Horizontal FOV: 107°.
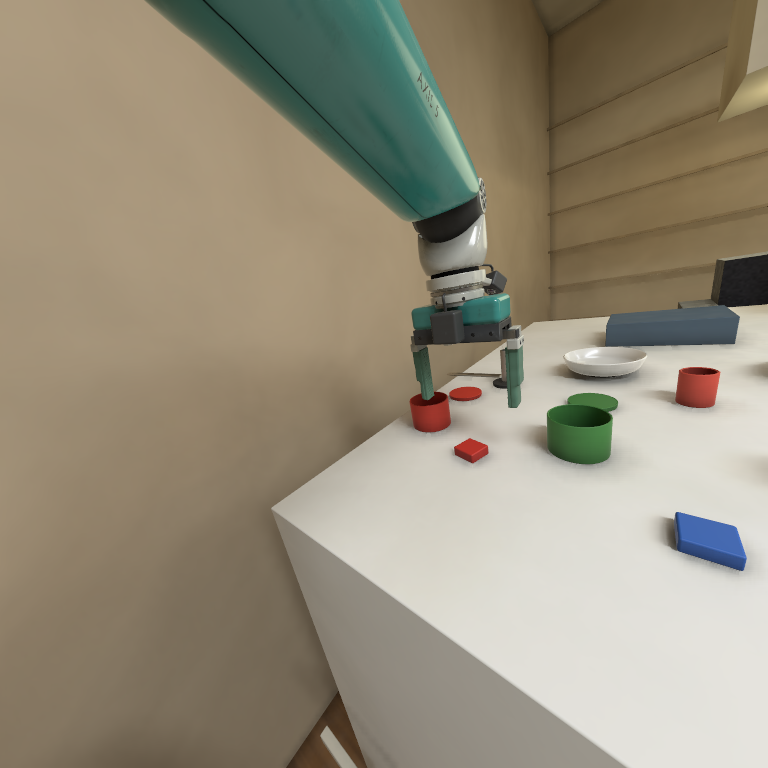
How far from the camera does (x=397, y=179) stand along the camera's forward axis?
8.01 inches

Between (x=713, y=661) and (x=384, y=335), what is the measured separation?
2.780 feet

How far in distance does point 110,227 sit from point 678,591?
30.63 inches

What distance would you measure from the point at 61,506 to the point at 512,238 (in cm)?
217.5

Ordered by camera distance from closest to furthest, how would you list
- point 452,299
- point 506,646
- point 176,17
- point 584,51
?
point 176,17 < point 506,646 < point 452,299 < point 584,51

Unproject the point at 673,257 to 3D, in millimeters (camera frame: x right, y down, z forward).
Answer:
(2131, -931, 2070)

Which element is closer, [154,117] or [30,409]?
[30,409]

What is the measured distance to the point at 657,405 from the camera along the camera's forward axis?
43.3 cm

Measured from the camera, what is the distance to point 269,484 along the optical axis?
655 mm

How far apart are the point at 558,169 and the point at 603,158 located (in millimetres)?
291

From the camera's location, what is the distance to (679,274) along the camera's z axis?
81.89 inches

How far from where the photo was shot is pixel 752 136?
1.702 metres

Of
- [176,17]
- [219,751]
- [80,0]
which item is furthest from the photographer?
[219,751]

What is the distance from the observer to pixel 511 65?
1596 mm

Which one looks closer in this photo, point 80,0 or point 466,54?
point 80,0

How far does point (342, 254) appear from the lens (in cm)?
77.5

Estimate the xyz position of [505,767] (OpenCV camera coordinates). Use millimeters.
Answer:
(91, 288, 211)

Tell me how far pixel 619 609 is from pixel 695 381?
37.8 cm

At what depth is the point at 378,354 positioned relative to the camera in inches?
35.77

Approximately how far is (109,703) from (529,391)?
91.6cm

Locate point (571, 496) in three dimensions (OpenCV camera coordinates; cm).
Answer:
(19.8, 11.9, 29.7)

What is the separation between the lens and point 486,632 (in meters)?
0.198

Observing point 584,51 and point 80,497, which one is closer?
point 80,497
